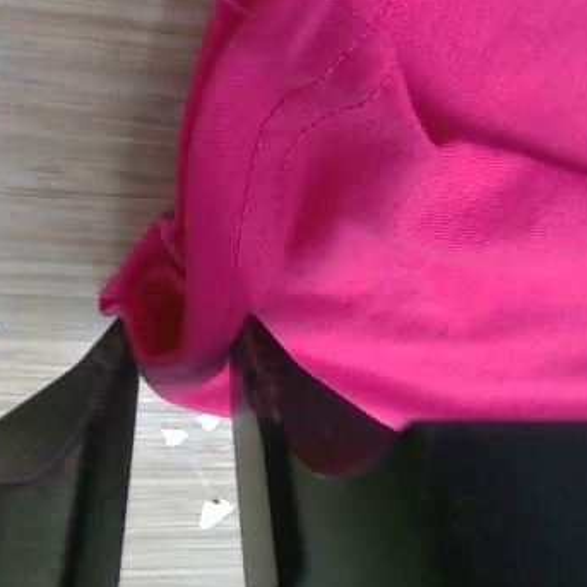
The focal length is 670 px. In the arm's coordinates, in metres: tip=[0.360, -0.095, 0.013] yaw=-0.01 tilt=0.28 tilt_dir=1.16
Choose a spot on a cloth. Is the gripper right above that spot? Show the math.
Cloth: at (466, 146)
Where the gripper would land: (188, 325)
Gap right in the image ≈ 0.052 m
Gap up in the image ≈ 0.044 m
Image right, in the arm's axes = (cos(yaw), sin(yaw)) = (cos(-0.01), sin(-0.01)) = (1.000, -0.010)
Image up, in the arm's axes = (-sin(yaw), cos(yaw)) = (0.010, 1.000)
Move = gap right × image right + gap up × image up = 0.052 × (1.000, -0.010) + 0.044 × (0.010, 1.000) = (0.052, 0.043) m
Goal = tip + move = (0.360, -0.095) + (0.052, 0.043) = (0.412, -0.052) m
Length of the move = √(0.052² + 0.043²) = 0.067 m
Lined up (within 0.02 m)? 0.067 ≥ 0.02, so no
